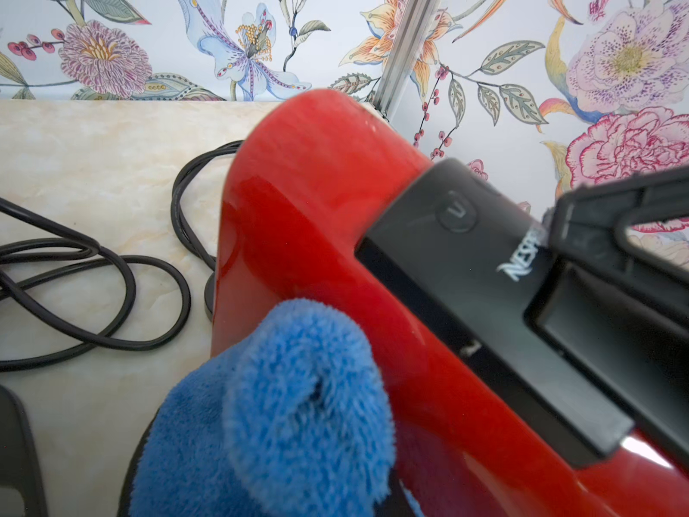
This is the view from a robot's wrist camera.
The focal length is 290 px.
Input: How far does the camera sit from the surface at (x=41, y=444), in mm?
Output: Around 177mm
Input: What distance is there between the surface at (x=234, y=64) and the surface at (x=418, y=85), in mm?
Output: Around 340mm
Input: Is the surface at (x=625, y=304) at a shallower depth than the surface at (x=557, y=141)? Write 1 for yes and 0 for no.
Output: 1
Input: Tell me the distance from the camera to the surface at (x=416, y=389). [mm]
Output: Around 81mm
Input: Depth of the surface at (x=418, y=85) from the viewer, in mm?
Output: Around 562mm
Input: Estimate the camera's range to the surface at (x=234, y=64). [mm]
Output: Around 434mm
